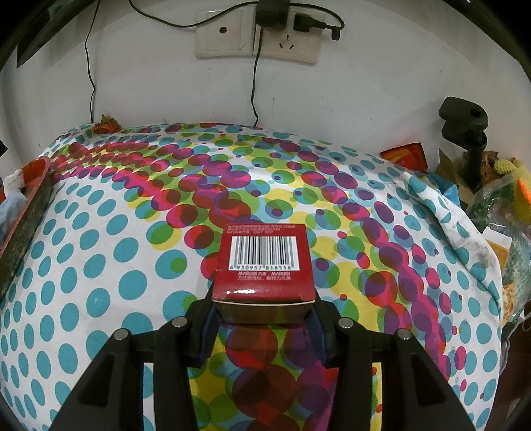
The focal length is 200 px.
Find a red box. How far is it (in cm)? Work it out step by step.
Location: (264, 276)
Edges: (215, 274), (312, 274)
Span in pixels = 312 - 215 = 97 px
True span ≈ 4.3 cm
Depth = focal length * true span / span in pixels = 200 * 4.3 / 97 = 8.9 cm
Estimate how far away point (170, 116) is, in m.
0.29
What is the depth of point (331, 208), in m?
0.19
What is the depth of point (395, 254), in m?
0.15
